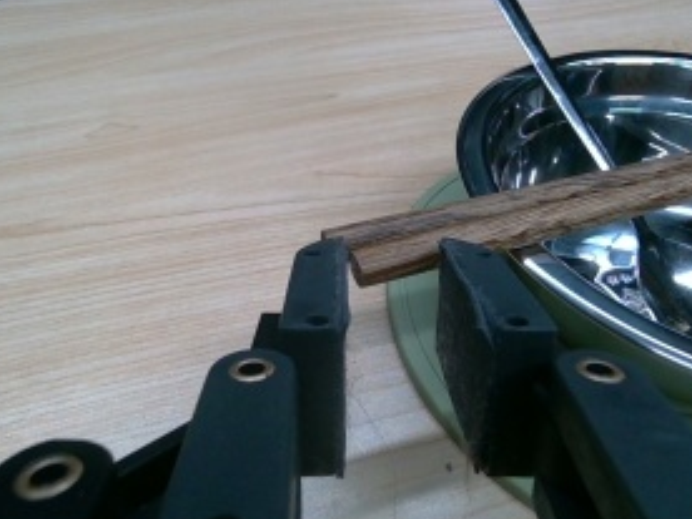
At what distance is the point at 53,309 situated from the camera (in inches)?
6.48

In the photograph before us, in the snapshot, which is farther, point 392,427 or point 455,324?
point 392,427

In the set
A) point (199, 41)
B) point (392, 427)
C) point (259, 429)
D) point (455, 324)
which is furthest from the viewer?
point (199, 41)

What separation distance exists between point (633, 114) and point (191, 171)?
0.523 ft

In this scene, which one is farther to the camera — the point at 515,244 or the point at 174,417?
the point at 174,417

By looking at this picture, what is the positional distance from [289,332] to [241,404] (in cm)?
1.5

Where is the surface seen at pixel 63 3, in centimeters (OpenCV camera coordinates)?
(-17.0, -15.4, 32.3)

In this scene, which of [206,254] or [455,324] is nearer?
[455,324]

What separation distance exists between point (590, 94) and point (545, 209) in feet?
0.306

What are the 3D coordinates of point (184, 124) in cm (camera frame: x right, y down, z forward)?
(-7.1, -5.9, 23.6)

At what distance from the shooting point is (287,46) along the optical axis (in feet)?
0.953

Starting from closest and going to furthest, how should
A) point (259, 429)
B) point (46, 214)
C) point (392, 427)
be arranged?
1. point (259, 429)
2. point (392, 427)
3. point (46, 214)

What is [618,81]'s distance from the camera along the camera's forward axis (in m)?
0.176

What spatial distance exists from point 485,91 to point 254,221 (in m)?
0.089

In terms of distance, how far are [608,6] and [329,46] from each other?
18.7 cm

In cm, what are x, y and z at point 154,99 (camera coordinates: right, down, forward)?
(-8.9, -7.4, 25.0)

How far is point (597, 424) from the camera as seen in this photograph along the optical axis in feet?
0.201

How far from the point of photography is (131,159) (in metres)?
0.218

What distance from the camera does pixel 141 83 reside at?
25.9 centimetres

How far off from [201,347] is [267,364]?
3.59 inches

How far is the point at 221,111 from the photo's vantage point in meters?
0.244

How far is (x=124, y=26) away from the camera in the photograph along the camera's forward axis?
0.995 ft

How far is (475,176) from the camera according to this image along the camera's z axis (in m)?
0.116
